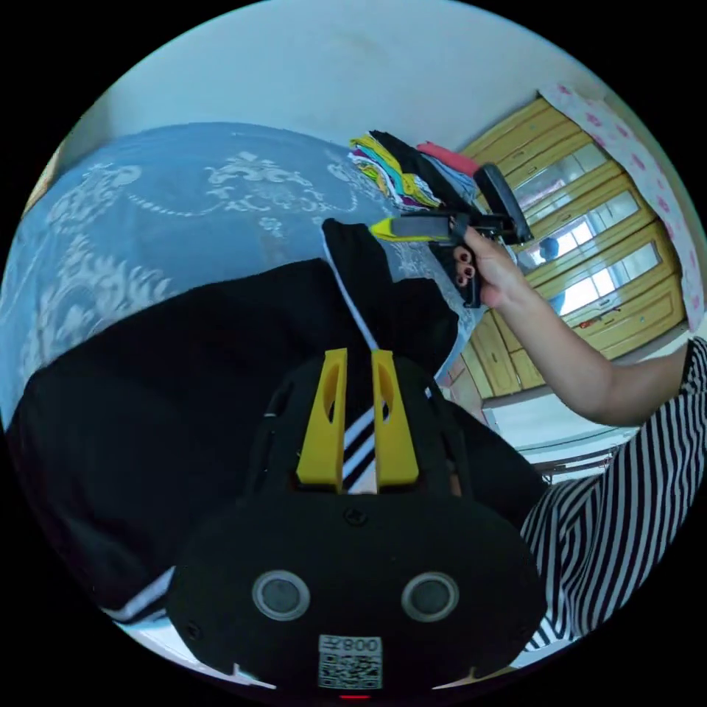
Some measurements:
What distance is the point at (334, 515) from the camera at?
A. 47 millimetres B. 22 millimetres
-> A.
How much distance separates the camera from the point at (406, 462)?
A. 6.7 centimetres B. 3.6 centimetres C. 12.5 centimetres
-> A.
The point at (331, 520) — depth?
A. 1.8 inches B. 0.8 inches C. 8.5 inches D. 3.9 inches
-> A.
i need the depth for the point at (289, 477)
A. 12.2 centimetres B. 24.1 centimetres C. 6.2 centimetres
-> C.
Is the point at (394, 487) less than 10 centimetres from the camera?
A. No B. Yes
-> B.
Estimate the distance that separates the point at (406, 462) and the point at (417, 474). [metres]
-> 0.006 metres
